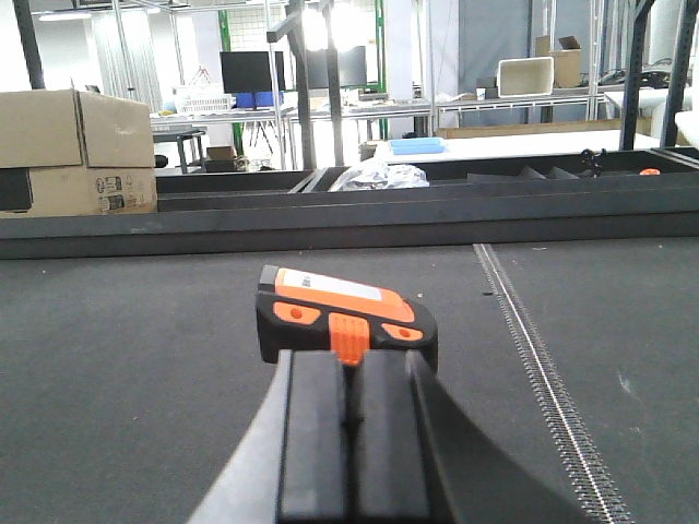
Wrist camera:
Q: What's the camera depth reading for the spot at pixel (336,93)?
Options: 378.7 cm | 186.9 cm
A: 186.9 cm
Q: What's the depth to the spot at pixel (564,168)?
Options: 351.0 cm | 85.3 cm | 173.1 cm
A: 173.1 cm
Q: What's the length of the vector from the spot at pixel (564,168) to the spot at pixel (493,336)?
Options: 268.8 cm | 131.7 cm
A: 131.7 cm
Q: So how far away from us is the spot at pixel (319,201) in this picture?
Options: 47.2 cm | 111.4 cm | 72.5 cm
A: 111.4 cm
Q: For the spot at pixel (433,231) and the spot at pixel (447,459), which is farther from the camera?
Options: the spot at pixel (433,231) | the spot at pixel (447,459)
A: the spot at pixel (433,231)
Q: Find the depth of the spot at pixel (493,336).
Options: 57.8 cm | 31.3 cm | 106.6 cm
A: 57.8 cm
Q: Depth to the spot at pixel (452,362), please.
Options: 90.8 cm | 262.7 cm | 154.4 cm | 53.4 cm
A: 53.4 cm
